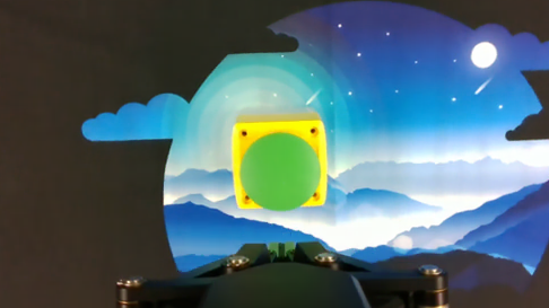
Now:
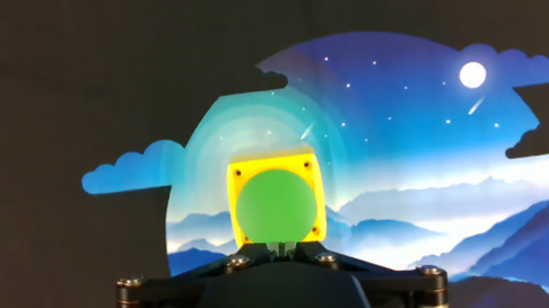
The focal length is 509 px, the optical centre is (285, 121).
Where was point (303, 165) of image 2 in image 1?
[310, 130]
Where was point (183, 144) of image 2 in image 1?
[187, 100]
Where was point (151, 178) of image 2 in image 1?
[153, 131]
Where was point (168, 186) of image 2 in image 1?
[169, 140]
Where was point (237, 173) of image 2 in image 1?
[243, 133]
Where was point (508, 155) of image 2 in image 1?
[508, 137]
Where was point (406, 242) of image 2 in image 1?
[399, 213]
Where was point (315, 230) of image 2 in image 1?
[316, 196]
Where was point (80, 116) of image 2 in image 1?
[84, 62]
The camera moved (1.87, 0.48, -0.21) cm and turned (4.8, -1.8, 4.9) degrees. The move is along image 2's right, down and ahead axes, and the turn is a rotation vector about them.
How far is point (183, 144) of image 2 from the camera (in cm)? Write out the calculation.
In image 1: (187, 100)
Lens distortion: small
With the camera's turn undone = (187, 100) rotated by (-4.8, 1.8, -4.9) degrees = (204, 150)
Disparity in x = 204 − 183 = 21 px
Pixels from centre = 204 − 285 = -81 px
Depth = (focal length × move right − pixels from centre × move ahead) ÷ disparity = (509 × 1.87 − (-81) × (-0.21)) ÷ 21 = (951.83 − 17.01) ÷ 21 = 934.82 ÷ 21 = 44.5 cm
